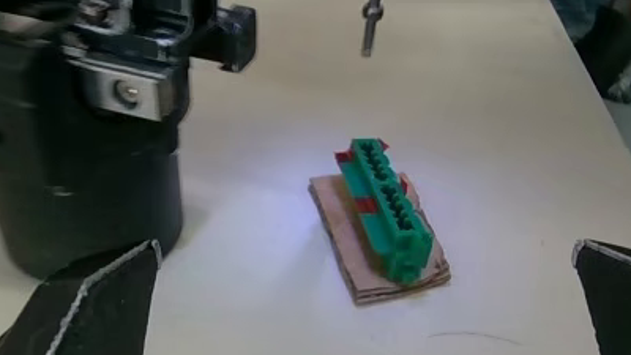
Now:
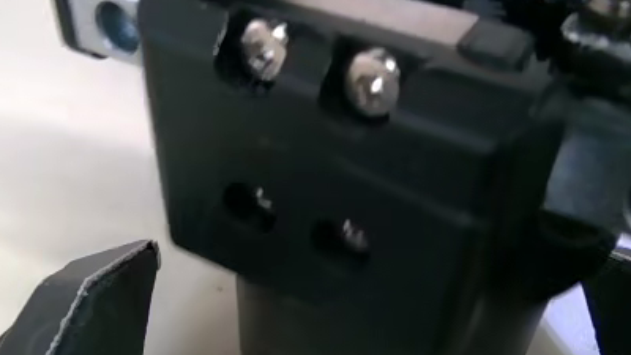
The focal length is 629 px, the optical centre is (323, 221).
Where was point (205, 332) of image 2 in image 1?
out of view
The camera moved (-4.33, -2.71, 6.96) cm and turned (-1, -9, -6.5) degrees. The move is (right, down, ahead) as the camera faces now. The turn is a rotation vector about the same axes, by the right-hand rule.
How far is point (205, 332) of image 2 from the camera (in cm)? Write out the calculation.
In image 1: out of view, so can't triangulate
Estimated depth: about 10.9 cm
